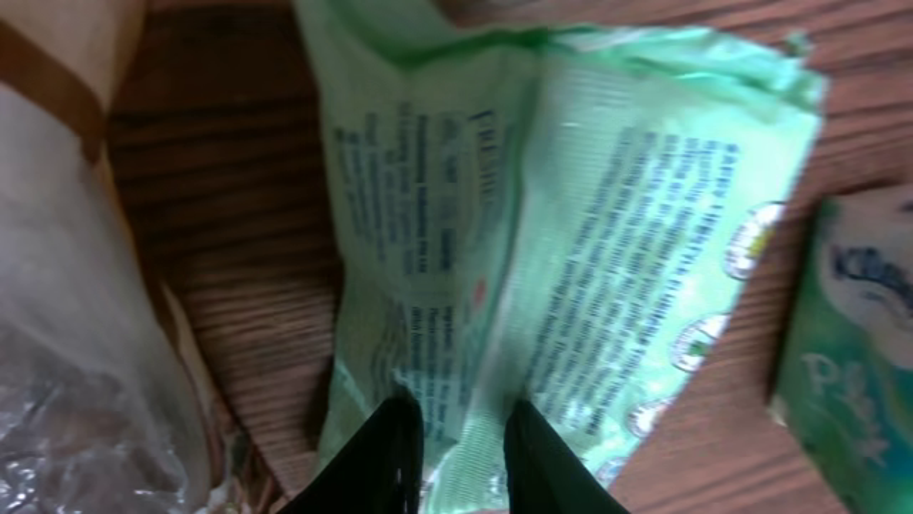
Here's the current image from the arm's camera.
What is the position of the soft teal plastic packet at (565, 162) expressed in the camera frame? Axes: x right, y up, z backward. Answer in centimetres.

(1.7, 1.5, -7.1)

